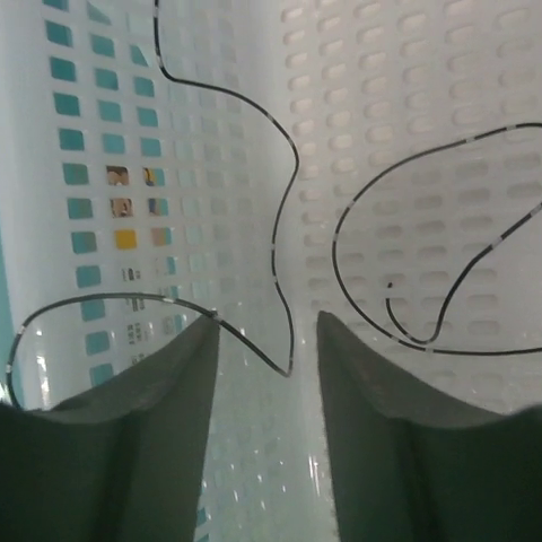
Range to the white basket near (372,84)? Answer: By my estimate, the white basket is 0.167 metres from the camera.
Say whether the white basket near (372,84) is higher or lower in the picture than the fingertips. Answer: The white basket near (372,84) is higher in the picture.
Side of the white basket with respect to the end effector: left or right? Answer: The lateral correction needed for the white basket is to the right.
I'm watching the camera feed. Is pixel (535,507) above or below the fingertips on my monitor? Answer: Pixel (535,507) appears below the fingertips in the image.
